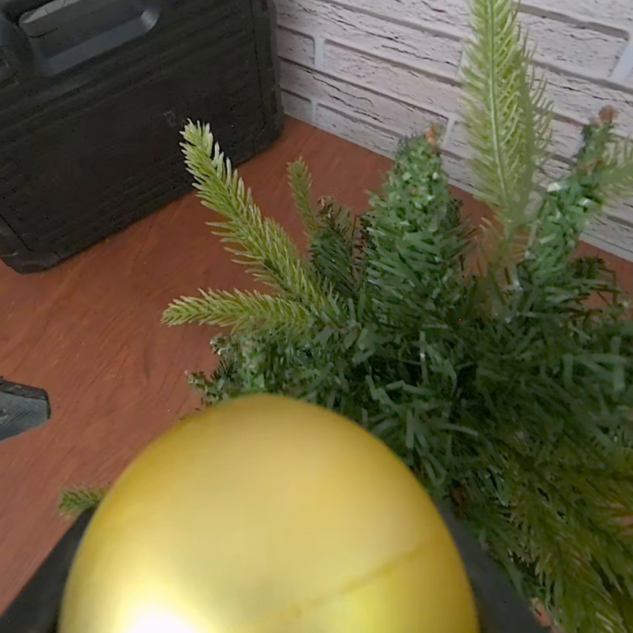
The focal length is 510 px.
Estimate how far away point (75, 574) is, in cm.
7.5
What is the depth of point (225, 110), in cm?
58.4
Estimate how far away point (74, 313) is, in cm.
56.8
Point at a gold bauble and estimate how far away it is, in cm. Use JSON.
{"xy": [269, 581], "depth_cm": 6.7}
